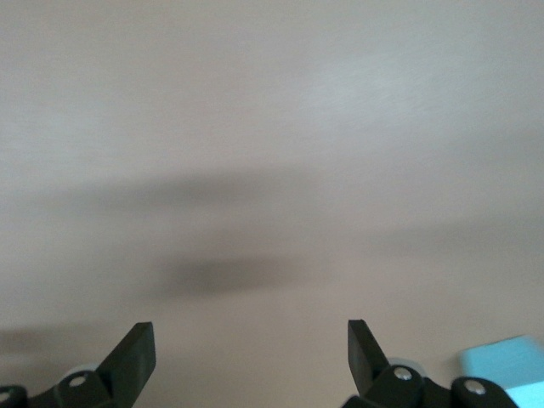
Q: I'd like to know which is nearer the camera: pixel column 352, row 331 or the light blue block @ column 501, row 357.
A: Pixel column 352, row 331
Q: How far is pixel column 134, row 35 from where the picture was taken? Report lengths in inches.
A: 11.3 in
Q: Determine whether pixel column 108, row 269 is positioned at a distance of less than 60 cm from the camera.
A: Yes
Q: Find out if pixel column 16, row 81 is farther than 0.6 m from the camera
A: No
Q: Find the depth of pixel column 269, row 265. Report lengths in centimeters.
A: 32.8 cm
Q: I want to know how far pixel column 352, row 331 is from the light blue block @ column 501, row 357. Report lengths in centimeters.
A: 28.5 cm
